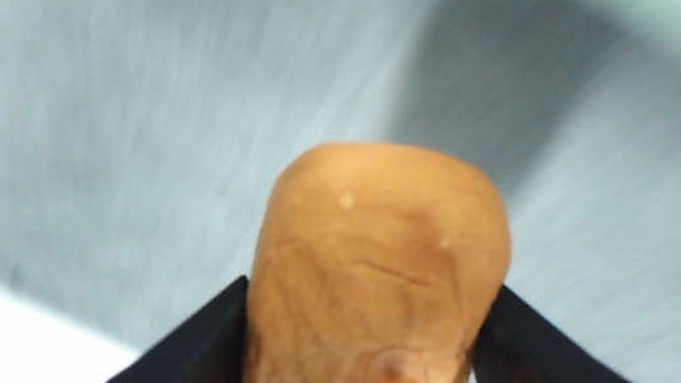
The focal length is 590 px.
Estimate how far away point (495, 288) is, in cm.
10.4
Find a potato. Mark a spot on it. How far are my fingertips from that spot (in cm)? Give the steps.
Where the fingertips would meet: at (361, 292), depth ~ 12.3 cm
Potato: at (386, 245), depth ~ 9.8 cm
Ahead = object depth - fingertip depth = 9.8 - 12.3 = -2.5 cm
Right of the fingertips ~ 0.4 cm
Down from the fingertips ~ -1.4 cm
Straight-line distance = sqrt(ahead**2 + right**2 + down**2) = sqrt((-2.5)**2 + 0.4**2 + (-1.4)**2) = 2.9 cm
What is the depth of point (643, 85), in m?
0.196
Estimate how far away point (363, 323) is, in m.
0.099
